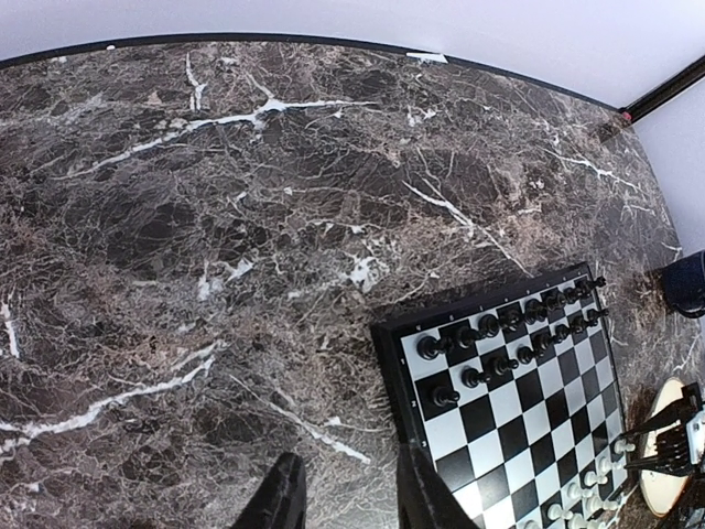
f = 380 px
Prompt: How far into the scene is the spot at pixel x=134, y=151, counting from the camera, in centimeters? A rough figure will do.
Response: Roughly 25 centimeters.

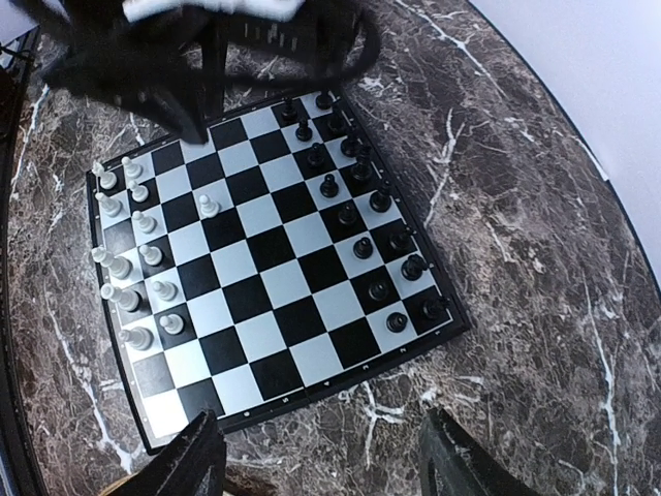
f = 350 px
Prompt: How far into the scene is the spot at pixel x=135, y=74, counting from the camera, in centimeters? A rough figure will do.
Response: Roughly 13 centimeters.

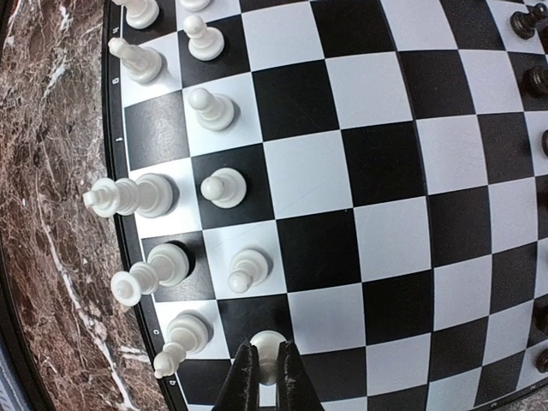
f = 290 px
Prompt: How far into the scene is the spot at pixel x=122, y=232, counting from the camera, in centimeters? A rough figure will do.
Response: Roughly 13 centimeters.

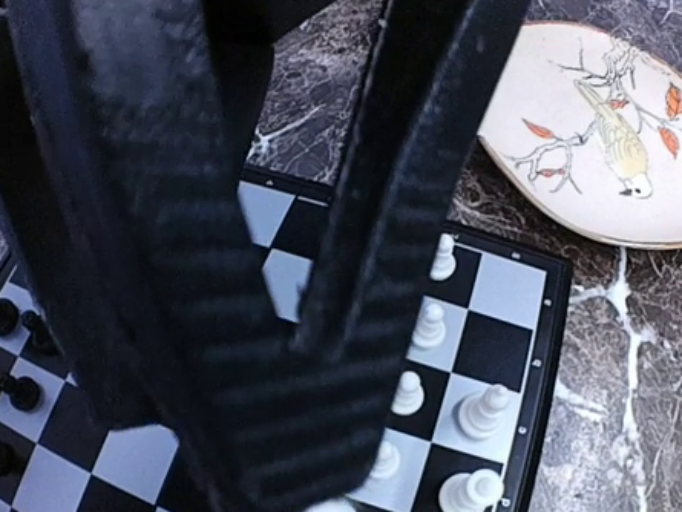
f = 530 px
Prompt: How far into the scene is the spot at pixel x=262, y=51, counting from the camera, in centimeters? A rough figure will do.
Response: Roughly 11 centimeters.

